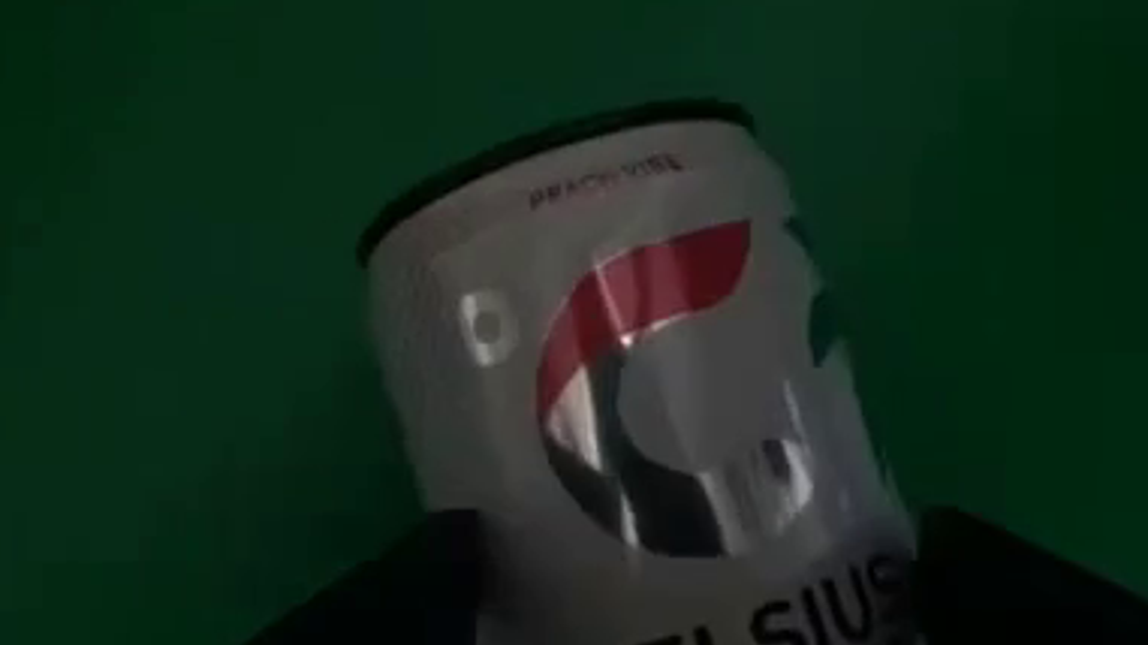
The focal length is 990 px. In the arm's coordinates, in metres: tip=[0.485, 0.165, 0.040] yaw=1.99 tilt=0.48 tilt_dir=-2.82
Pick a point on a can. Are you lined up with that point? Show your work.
Can: at (667, 501)
Going straight down, the gripper lands at: (673, 550)
Offset right in the image ~ -0.002 m
Offset up in the image ~ 0.005 m
Image right, in the arm's axes = (cos(yaw), sin(yaw)) = (cos(1.99), sin(1.99)) = (-0.407, 0.913)
Image up, in the arm's axes = (-sin(yaw), cos(yaw)) = (-0.913, -0.407)
Move = offset right * image right + offset up * image up = -0.002 * (-0.407, 0.913) + 0.005 * (-0.913, -0.407) = (-0.004, -0.004) m
Target = tip + move = (0.485, 0.165) + (-0.004, -0.004) = (0.481, 0.161) m
Distance to move = sqrt((-0.004)**2 + (-0.004)**2) = 0.006 m
Lined up (within 0.02 m)? 0.006 < 0.02, so yes
